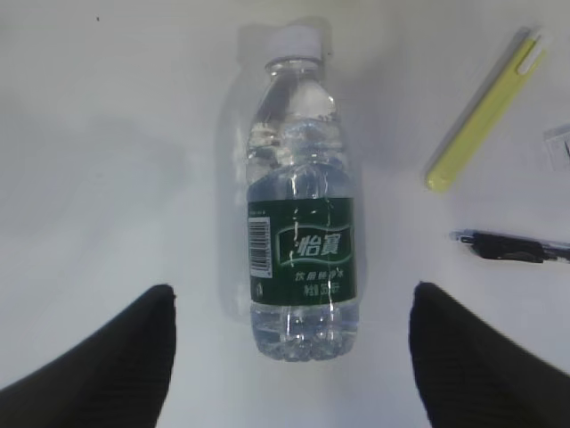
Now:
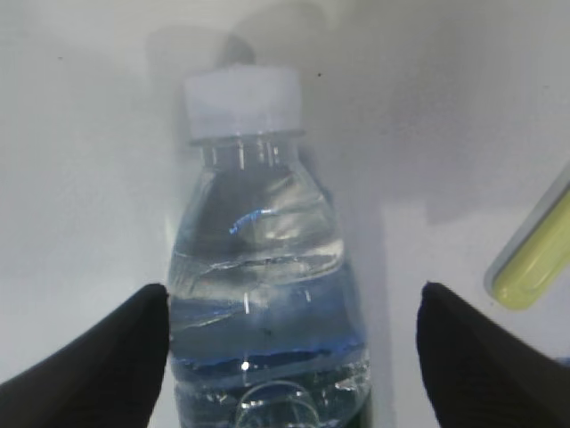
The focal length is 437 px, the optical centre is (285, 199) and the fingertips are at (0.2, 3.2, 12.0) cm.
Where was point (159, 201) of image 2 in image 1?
[241, 106]
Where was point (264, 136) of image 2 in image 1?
[302, 63]
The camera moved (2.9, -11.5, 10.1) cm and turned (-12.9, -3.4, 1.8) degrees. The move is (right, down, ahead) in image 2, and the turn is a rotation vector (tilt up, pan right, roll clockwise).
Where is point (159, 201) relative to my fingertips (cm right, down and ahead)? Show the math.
Same point in image 1: (241, 106)
Lens distortion: small
Without the rotation = (241, 106) rotated by (12.9, 3.4, -1.8) degrees = (260, -2)
Disparity in y = -2 - 201 = -203 px
Pixels from centre = -2 - 199 = -201 px
Depth = (focal length * move down - pixels from centre * move ahead) / disparity = (437 * (-11.5) - (-201) * 10.1) / (-203) = (-5025.5 - (-2030.1)) / (-203) = -2995.4 / (-203) = 14.8 cm
Right of the camera = (x - centre x) * depth / focal length = (159 - 285) * 14.8 / 437 = -4.3 cm
Down from the camera = (y - centre y) * depth / focal length = (201 - 199) * 14.8 / 437 = 0.1 cm
Offset = (right, down, depth) - fingertips = (-4.3, 0.1, 14.8) - (0.2, 3.2, 12.0) = (-4.5, -3.1, 2.8) cm
Would closing now pinch that exact spot? no
